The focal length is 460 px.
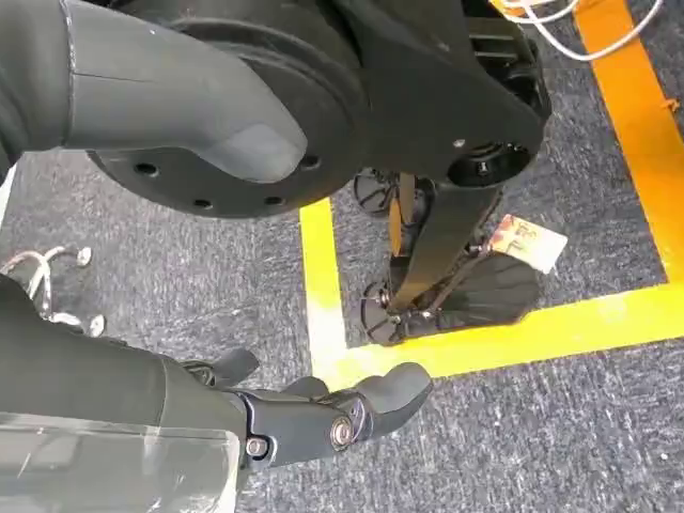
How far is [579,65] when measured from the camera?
0.698 meters

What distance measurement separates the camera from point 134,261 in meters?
1.028

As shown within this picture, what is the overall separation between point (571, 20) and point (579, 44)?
0.048 metres

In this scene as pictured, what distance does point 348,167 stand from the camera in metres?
0.200

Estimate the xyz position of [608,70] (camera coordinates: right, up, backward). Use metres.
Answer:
(0.373, 0.263, -0.677)

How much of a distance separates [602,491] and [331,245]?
1.623 feet

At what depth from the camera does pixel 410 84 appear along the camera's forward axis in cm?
21.4

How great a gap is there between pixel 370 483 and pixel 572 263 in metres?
0.397

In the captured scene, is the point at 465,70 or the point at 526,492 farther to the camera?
the point at 526,492

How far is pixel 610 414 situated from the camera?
1.787 feet

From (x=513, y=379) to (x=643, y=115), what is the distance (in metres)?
0.388

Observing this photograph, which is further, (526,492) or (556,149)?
(556,149)

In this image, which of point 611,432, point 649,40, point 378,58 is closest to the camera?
point 378,58

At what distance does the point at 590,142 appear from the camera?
655 mm

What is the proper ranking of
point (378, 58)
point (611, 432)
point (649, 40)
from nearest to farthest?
point (378, 58)
point (611, 432)
point (649, 40)

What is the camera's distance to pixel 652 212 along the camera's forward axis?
0.593m

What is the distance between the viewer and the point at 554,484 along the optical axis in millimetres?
543

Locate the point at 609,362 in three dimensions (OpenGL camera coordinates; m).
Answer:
(0.311, -0.125, -0.561)

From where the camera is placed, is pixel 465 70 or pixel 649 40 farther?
pixel 649 40

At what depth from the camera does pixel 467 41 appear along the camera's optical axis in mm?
224

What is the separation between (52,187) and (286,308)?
3.149 ft

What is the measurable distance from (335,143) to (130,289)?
95.4cm

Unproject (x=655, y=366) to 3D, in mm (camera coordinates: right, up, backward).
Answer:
(351, -123, -542)
